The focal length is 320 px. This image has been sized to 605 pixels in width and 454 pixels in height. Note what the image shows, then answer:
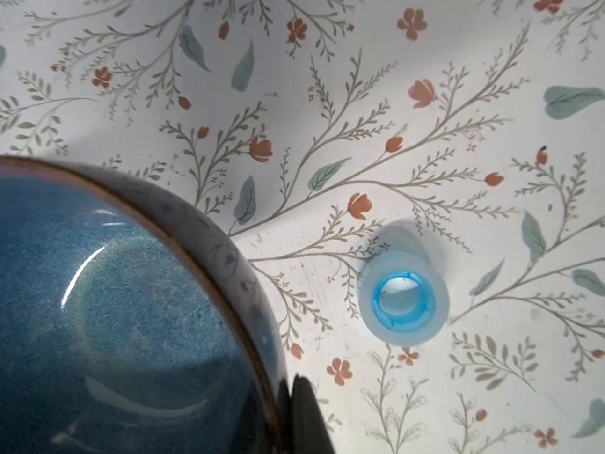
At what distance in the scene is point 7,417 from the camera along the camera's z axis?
0.12 m

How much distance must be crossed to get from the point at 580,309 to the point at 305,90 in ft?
0.68

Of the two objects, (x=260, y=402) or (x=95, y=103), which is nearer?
(x=260, y=402)

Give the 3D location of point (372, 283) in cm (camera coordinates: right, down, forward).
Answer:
(4.0, 3.1, 19.1)

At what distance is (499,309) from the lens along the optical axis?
8.09 inches

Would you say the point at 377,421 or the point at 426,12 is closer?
the point at 426,12

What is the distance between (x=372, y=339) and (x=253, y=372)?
16.0 cm

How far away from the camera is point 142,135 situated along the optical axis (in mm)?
216

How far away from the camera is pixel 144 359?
14.3cm

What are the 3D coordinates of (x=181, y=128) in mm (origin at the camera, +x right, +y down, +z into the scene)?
(-85, -65, 213)

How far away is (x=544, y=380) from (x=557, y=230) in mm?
87

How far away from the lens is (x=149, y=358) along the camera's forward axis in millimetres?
143

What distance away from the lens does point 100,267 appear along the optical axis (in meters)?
0.14

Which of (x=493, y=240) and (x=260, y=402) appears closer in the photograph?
(x=260, y=402)

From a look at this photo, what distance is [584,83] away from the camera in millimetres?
189

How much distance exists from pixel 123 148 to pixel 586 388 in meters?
0.33

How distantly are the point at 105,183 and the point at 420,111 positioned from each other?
0.18 metres

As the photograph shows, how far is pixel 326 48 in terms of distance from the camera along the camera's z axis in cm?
19.9

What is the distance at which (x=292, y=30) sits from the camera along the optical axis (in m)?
0.20

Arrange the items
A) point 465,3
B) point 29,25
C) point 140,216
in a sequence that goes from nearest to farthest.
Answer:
1. point 140,216
2. point 465,3
3. point 29,25

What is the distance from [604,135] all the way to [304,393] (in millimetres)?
220

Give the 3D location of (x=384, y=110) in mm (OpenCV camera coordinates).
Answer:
(51, -69, 200)

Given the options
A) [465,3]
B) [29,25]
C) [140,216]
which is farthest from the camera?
[29,25]
